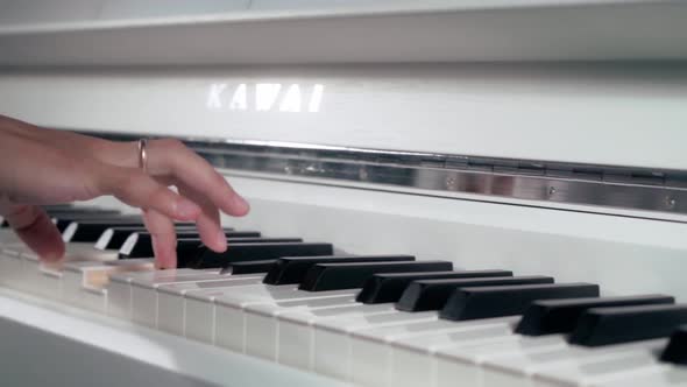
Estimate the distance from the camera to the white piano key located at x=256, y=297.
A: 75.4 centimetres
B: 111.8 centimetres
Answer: A
